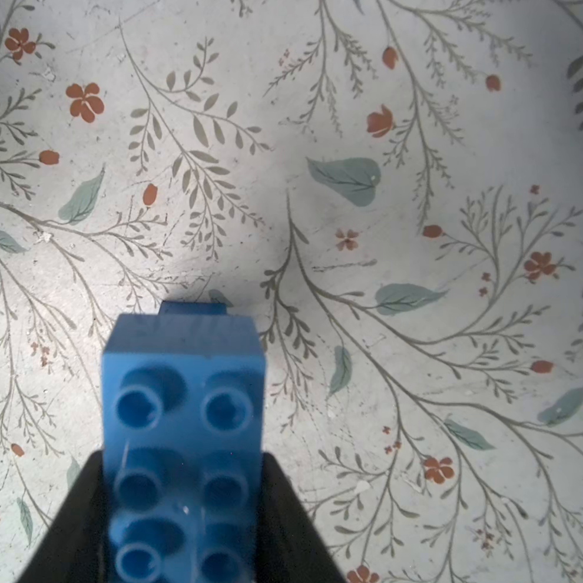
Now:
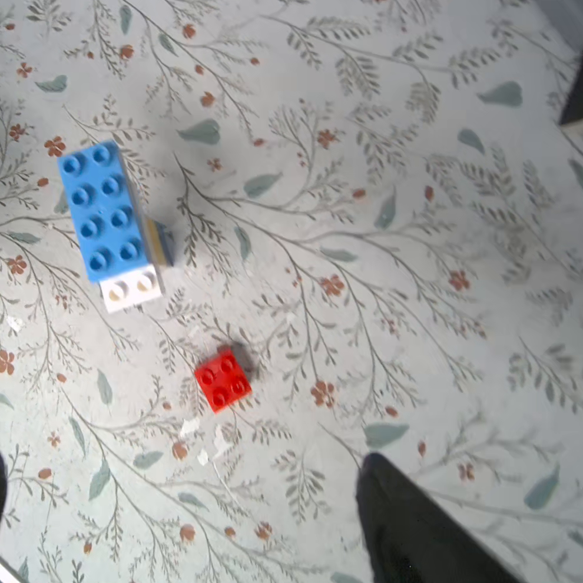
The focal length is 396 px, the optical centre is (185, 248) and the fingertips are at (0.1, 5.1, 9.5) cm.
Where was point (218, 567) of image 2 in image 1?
out of view
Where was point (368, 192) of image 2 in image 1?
[555, 370]
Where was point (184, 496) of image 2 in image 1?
out of view
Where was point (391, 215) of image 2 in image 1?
[569, 412]
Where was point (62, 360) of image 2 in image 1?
[23, 429]
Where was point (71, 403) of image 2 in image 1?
[24, 484]
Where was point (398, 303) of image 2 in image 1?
[511, 519]
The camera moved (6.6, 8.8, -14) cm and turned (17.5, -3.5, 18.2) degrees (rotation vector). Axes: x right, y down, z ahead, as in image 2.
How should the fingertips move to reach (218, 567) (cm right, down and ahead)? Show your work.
Match in image 1: out of view, so can't triangulate
Estimated depth: about 29.7 cm
Right of the camera: about 2.5 cm
Down from the camera: about 22.4 cm
From the fingertips = (right, down, depth) - fingertips = (2.5, 22.4, 29.7) - (0.1, 5.1, 9.5) = (2.4, 17.3, 20.2) cm
Between the fingers? no
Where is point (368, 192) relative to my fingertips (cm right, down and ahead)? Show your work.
Match in image 1: (555, 370)
Lens distortion: small
Without the rotation = (555, 370) rotated by (-17.5, 3.5, -18.2) degrees = (692, 374)
Disparity in x = 692 - 368 = 324 px
Pixels from centre = 692 - 185 = 507 px
Depth = (focal length * move right - pixels from centre * move ahead) / disparity = (396 * 6.6 - 507 * (-14)) / 324 = (2613.6 - (-7098)) / 324 = 9711.6 / 324 = 30.0 cm
Right of the camera: about 13.9 cm
Down from the camera: about -3.9 cm
From the fingertips = (right, down, depth) - fingertips = (13.9, -3.9, 30.0) - (0.1, 5.1, 9.5) = (13.8, -9.0, 20.5) cm
Between the fingers? no
